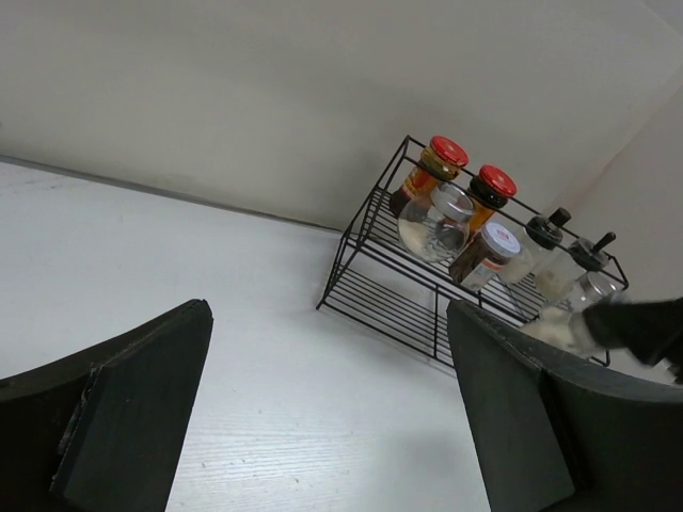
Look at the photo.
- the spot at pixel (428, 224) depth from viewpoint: 592mm
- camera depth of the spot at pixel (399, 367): 663mm
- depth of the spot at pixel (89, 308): 498mm
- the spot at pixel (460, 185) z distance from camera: 705mm
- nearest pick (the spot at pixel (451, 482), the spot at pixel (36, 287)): The spot at pixel (36, 287)
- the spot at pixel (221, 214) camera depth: 709mm
